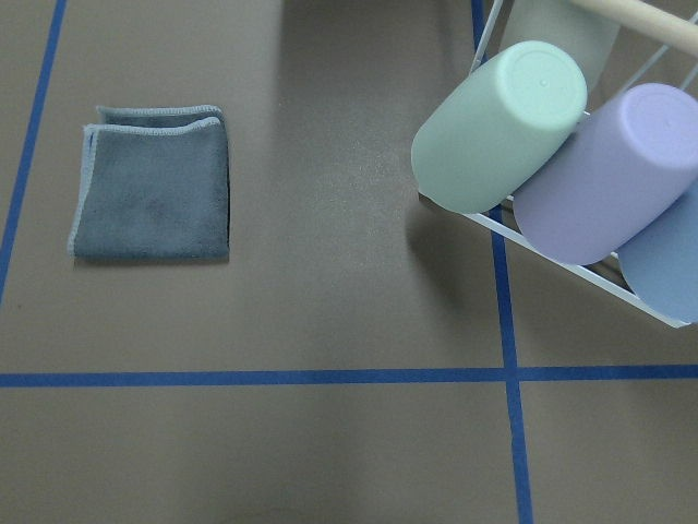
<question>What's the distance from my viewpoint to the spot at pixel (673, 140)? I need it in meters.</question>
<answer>Around 0.253 meters.</answer>
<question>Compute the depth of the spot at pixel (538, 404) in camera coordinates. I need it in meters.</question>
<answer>Around 0.369 meters.</answer>
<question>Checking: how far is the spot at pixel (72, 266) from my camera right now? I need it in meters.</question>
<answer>Around 0.406 meters.</answer>
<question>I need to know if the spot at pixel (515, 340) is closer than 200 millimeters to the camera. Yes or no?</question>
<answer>No.</answer>
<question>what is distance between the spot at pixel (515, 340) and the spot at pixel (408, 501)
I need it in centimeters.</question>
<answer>Around 14.1 centimeters.</answer>
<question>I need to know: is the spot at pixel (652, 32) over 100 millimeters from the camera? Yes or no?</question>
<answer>Yes.</answer>
